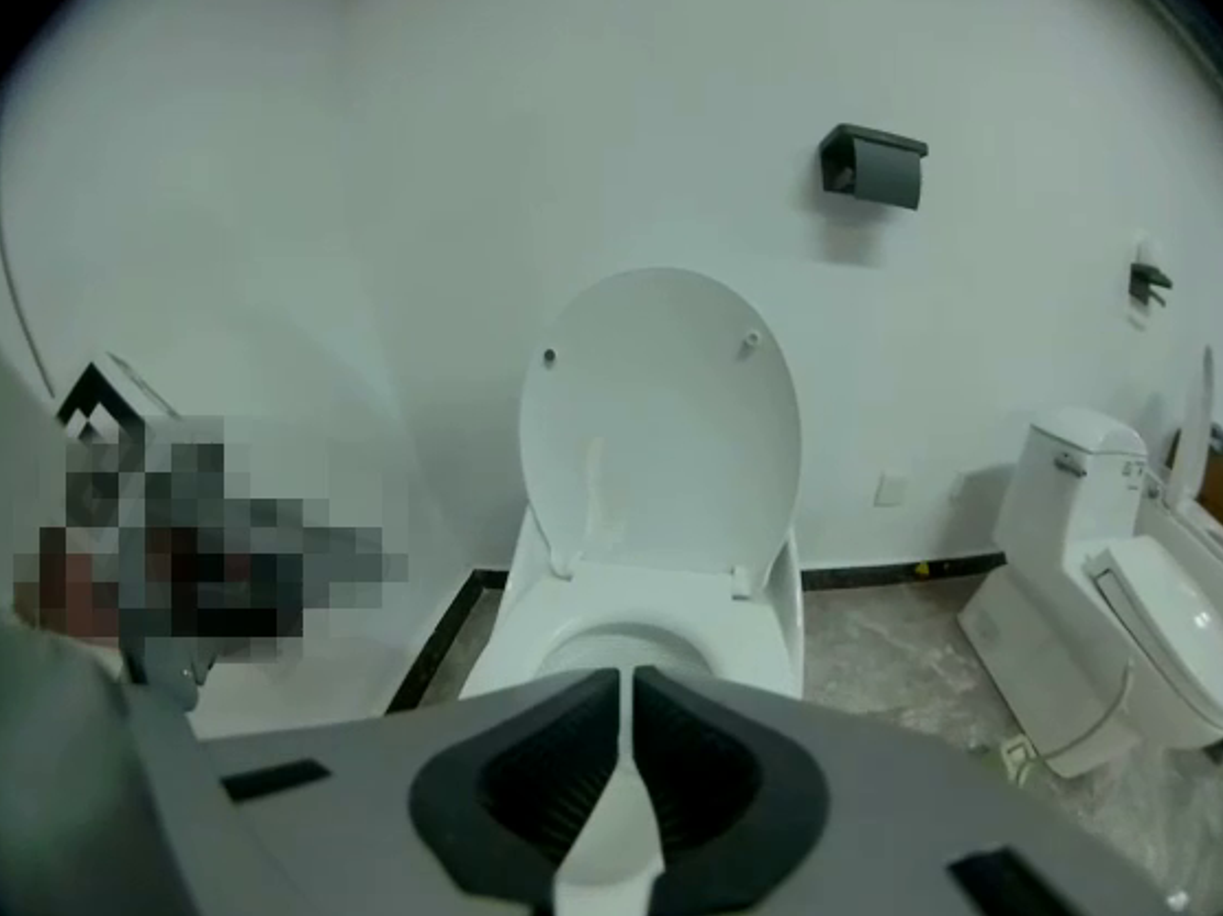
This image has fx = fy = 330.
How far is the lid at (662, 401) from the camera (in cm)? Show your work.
Actual span ≈ 37.7 cm
Endpoints: (651, 565), (672, 271)
Span in pixels = √((672 - 651)² + (565 - 271)²) = 295 px
Depth = focal length × actual span / span in pixels = 330 × 37.7 / 295 = 42.2 cm
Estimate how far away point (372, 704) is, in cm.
62.4
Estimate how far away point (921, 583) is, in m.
0.848
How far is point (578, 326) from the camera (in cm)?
38.4
